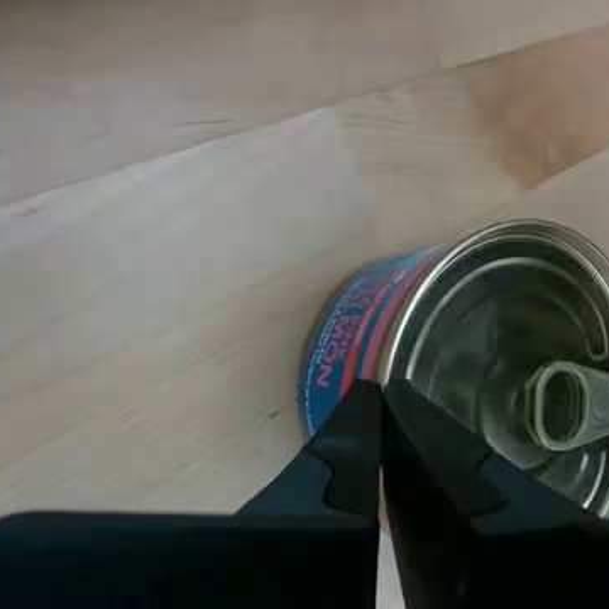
Query: How much distance separates the camera from the blue-and-red-labelled can seen at 510,381?
(1) 0.029 meters (2) 0.061 meters (3) 0.125 meters
Result: 3
Query: Is the robot's tool lined up with the blue-and-red-labelled can seen at 510,381, allowing 0.01 meters of error?
(1) No (2) Yes
Result: 1
